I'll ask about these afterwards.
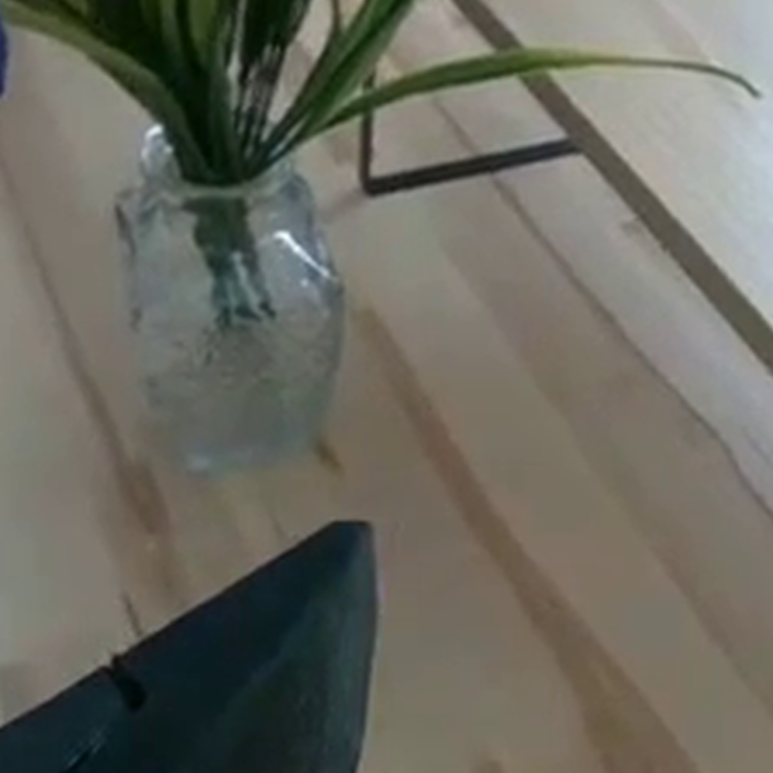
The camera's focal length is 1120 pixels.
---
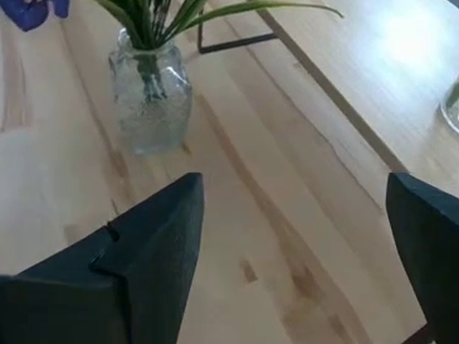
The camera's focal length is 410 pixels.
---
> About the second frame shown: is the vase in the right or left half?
left
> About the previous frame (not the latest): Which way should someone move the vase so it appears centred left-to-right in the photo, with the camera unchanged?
right
